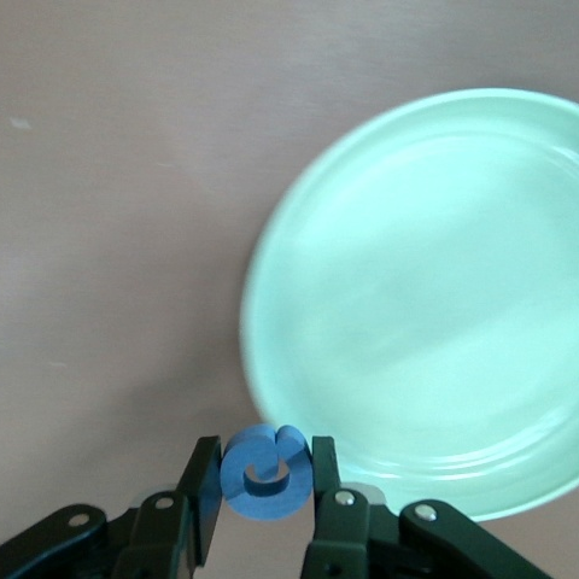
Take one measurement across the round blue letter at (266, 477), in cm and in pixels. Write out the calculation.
Actual size ~ 3.1 cm
Edge pixels: (266, 425), (266, 520)
Size in pixels = 520 - 425 = 95 px
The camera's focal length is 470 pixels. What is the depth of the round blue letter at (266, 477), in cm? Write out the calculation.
Depth = focal length * actual size / size in pixels = 470 * 3.1 / 95 = 15.3 cm
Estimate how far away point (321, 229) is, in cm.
21.0
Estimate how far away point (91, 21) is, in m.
0.191
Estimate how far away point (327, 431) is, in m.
0.229
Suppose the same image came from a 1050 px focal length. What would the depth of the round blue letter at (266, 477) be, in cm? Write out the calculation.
Depth = focal length * actual size / size in pixels = 1050 * 3.1 / 95 = 34.3 cm
